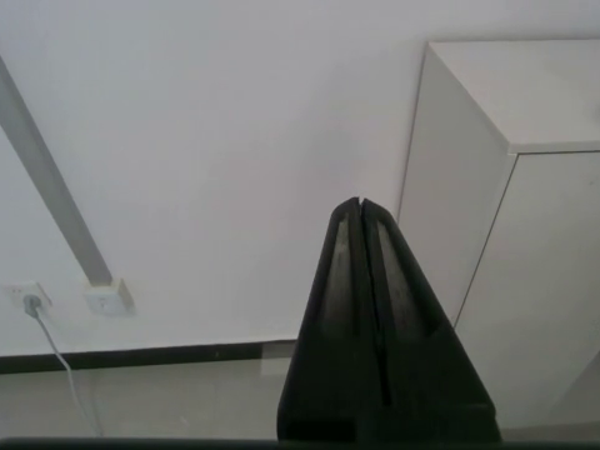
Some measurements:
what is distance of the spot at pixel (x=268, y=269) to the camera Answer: 0.847 metres from the camera.
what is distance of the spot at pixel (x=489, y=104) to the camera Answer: 0.396 metres from the camera.
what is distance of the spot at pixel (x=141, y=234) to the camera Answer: 0.775 metres from the camera.
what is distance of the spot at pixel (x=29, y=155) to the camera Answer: 0.645 metres from the camera.
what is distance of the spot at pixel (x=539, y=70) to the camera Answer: 0.451 metres from the camera.
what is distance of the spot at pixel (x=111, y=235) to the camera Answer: 0.775 metres from the camera.
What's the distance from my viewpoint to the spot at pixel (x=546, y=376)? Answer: I'd say 0.630 metres.
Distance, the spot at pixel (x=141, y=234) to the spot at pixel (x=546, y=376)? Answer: Straight line: 0.742 metres.
